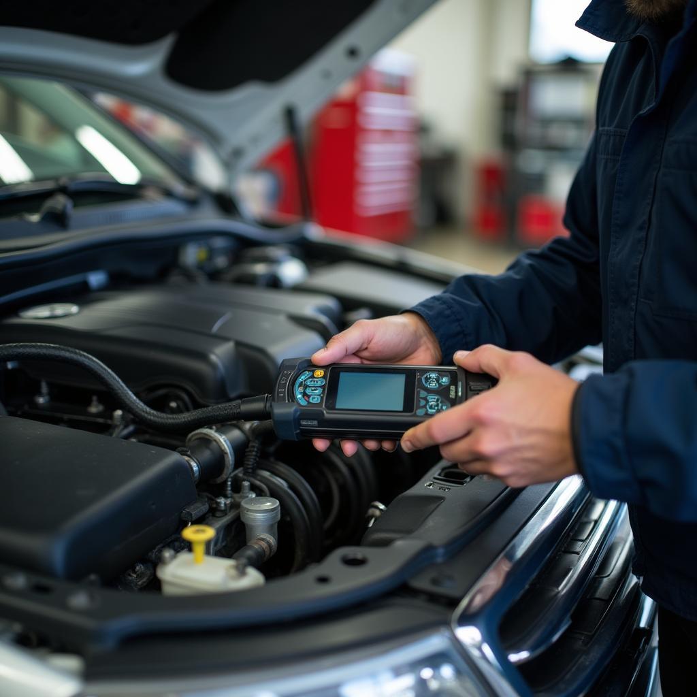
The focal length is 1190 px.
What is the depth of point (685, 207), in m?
1.134
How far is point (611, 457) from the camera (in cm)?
102.7
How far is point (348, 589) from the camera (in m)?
1.025
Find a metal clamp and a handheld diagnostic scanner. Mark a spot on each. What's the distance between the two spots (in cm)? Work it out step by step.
Metal clamp: pixel (220, 444), depth ≈ 126.3 cm
Handheld diagnostic scanner: pixel (365, 398), depth ≈ 121.1 cm
Offset in the image plane ≈ 16.2 cm
Depth offset = 126.3 − 121.1 = 5.2 cm
Straight-line distance = √(offset in the image plane² + depth offset²) = √(16.2² + 5.2²) = 17.0 cm
